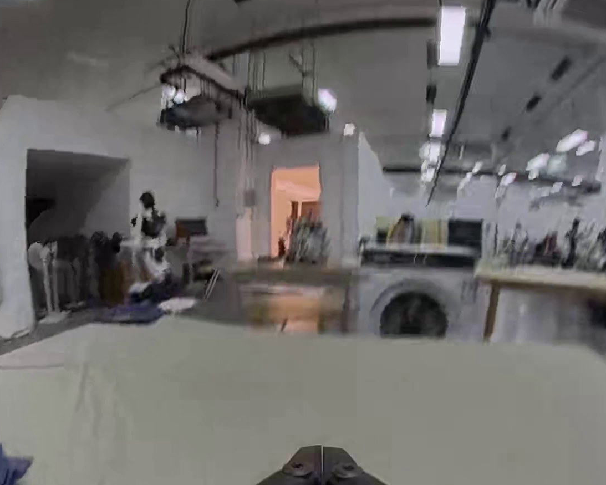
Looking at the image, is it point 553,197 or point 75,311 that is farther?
point 553,197

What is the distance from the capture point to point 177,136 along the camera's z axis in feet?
19.824

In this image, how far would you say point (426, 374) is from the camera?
0.713 meters

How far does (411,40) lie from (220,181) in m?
5.221

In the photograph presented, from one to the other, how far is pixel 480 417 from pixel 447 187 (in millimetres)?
8585

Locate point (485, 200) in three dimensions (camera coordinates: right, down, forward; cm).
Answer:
(488.5, -133.1, 764.5)

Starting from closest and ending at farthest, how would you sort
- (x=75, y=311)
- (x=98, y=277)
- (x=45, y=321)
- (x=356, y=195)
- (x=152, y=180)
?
(x=45, y=321) → (x=75, y=311) → (x=98, y=277) → (x=152, y=180) → (x=356, y=195)

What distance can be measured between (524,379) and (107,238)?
5514mm

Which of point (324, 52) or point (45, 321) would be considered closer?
point (45, 321)

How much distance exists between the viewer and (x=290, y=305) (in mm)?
2091

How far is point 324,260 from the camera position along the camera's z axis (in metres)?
1.877

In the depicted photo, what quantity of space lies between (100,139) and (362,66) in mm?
6097

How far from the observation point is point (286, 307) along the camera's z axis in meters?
2.034

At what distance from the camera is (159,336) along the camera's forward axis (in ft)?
3.379

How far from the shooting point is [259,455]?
1.416 feet

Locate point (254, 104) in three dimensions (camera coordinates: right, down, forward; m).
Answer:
(-0.896, -2.589, 5.564)

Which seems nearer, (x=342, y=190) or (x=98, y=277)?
(x=98, y=277)

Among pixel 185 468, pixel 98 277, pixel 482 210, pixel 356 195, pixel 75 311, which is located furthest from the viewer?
pixel 482 210

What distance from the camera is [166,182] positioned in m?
5.725

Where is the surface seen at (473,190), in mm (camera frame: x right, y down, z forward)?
(4558, -1602, 7790)

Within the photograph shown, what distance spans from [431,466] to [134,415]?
0.582 m

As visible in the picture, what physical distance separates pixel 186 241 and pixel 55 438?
5.606 metres

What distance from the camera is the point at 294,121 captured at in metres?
6.082
